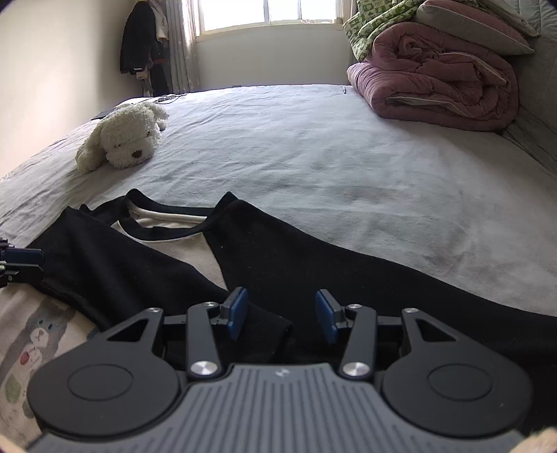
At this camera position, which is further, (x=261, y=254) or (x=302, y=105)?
(x=302, y=105)

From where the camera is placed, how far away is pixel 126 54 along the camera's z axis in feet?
5.380

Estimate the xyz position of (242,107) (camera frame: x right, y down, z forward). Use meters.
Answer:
(-0.123, -0.397, 0.757)

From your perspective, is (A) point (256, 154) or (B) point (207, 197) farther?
(A) point (256, 154)

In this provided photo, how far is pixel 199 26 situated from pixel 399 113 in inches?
93.63

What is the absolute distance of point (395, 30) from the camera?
0.499 m

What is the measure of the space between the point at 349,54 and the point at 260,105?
1565 mm

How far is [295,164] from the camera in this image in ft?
1.224

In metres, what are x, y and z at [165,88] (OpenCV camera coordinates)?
(-1.143, -1.424, 2.118)

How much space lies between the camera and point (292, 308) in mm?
175

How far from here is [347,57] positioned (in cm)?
178.9

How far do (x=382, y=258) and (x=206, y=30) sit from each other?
2725 mm

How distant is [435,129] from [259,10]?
224.8 cm

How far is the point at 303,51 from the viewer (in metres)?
1.850

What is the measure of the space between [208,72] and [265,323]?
8.507 ft

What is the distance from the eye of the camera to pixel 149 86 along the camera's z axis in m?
2.056

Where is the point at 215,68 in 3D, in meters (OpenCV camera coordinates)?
(-0.619, -1.549, 2.056)

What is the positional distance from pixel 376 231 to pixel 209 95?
3.713ft

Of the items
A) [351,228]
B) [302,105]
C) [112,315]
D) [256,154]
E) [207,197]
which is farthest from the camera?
[302,105]

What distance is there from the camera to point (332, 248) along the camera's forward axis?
0.221 meters

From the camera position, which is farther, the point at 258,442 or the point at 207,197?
the point at 207,197

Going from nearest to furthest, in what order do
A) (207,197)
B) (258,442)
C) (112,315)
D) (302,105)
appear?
1. (258,442)
2. (112,315)
3. (207,197)
4. (302,105)

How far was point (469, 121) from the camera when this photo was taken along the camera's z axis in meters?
0.550
